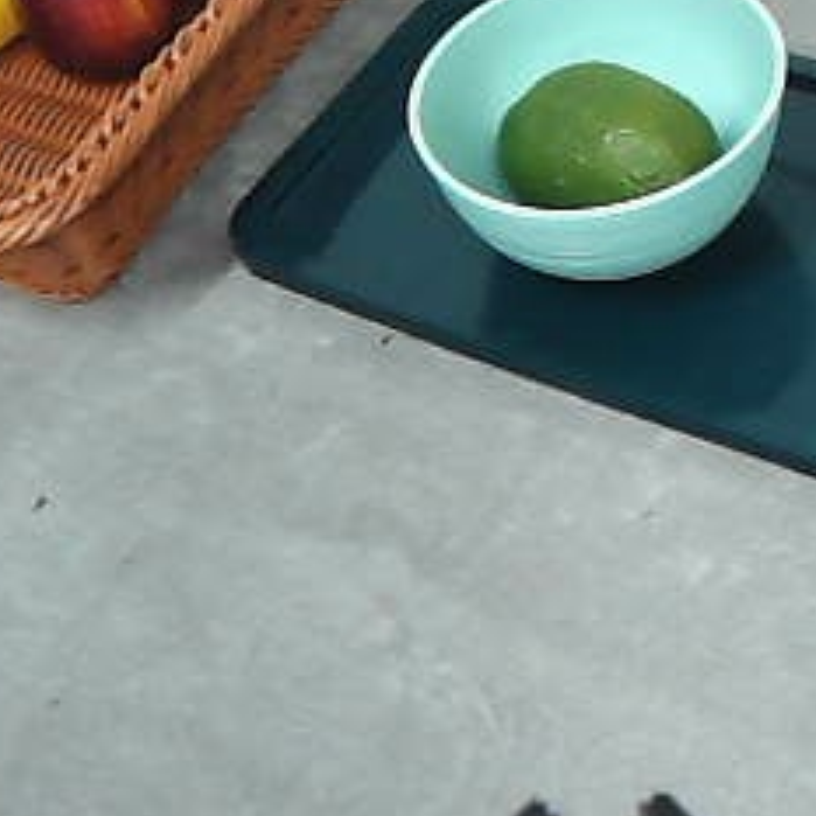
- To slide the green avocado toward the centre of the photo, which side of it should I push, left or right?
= right
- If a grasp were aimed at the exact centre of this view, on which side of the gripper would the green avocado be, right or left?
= right
